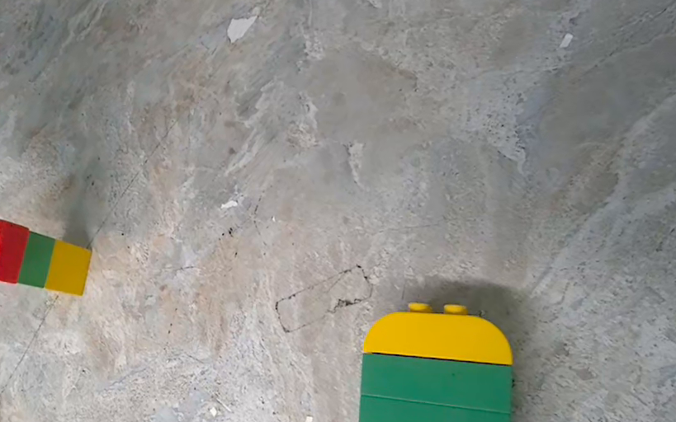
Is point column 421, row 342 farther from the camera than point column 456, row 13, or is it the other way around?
point column 456, row 13
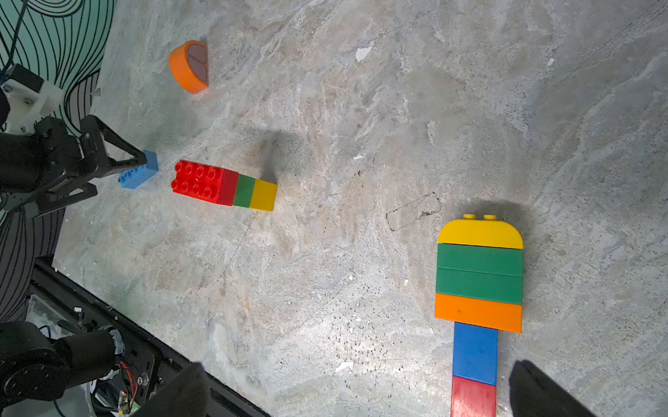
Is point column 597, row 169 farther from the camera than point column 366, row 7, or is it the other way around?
point column 366, row 7
